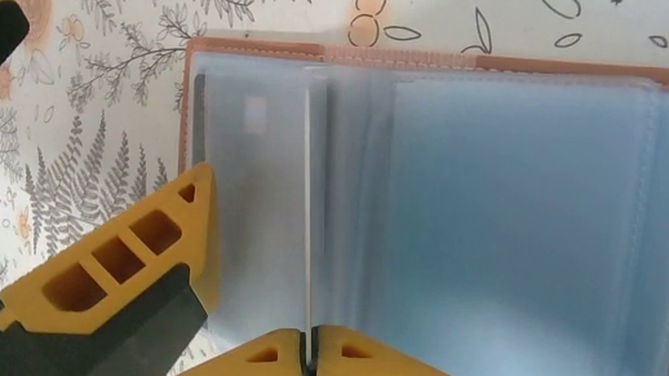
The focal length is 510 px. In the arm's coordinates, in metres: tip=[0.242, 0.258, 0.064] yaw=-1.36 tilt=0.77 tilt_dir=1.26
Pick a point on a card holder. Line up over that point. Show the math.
Card holder: pixel (505, 222)
Spot straight below the gripper: (419, 294)
Error right in the image: about 0.020 m
Error up in the image: about 0.020 m
Image right, in the arm's axes = (cos(yaw), sin(yaw)) = (cos(-1.36), sin(-1.36)) = (0.209, -0.978)
Image up, in the arm's axes = (-sin(yaw), cos(yaw)) = (0.978, 0.209)
Move = error right * image right + error up * image up = 0.020 * (0.209, -0.978) + 0.020 * (0.978, 0.209) = (0.024, -0.015) m
Goal = tip + move = (0.242, 0.258) + (0.024, -0.015) = (0.266, 0.243) m
Length of the move = sqrt(0.024^2 + (-0.015)^2) = 0.028 m
Lined up to begin with (within 0.02 m)? 0.028 >= 0.02, so no
